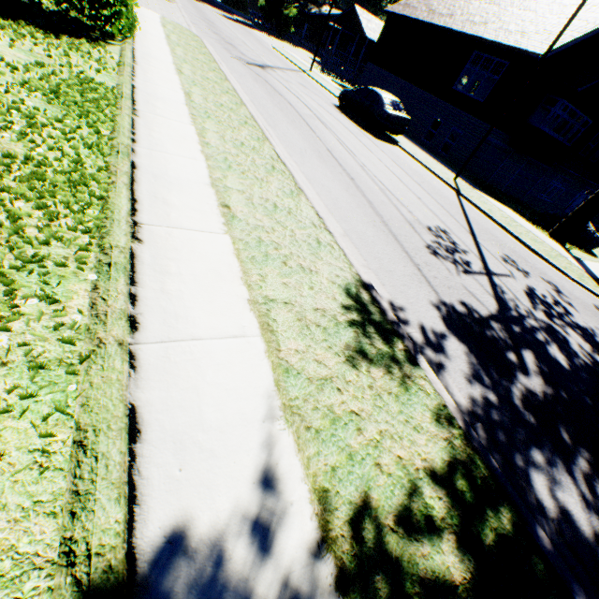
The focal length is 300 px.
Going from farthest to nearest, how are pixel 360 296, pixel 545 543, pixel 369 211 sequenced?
pixel 369 211
pixel 360 296
pixel 545 543

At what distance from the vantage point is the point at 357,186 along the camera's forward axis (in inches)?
323

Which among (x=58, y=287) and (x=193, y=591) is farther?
(x=58, y=287)

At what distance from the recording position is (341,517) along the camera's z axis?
218 cm

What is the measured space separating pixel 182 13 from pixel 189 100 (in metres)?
21.5

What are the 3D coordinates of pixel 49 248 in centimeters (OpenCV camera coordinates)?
(-252, -51, 302)

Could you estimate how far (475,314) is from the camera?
548 cm

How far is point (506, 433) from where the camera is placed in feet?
11.8

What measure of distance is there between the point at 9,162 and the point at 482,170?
24.8 m

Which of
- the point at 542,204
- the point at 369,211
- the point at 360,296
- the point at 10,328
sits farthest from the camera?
the point at 542,204

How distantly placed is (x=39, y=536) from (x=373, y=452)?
2314 millimetres

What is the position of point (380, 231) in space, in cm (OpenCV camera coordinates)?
(178, -149, 659)

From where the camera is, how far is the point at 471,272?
682 cm

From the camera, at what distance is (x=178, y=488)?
1.95 meters

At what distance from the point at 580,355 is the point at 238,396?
690 centimetres

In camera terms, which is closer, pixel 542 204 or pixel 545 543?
pixel 545 543

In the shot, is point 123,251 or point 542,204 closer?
point 123,251

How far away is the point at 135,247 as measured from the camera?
3336 mm

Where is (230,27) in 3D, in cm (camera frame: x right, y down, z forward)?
(-648, -2562, 2822)

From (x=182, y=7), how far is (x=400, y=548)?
115ft

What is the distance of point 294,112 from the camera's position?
11961mm

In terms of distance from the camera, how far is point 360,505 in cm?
229

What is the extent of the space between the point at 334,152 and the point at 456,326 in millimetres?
7449
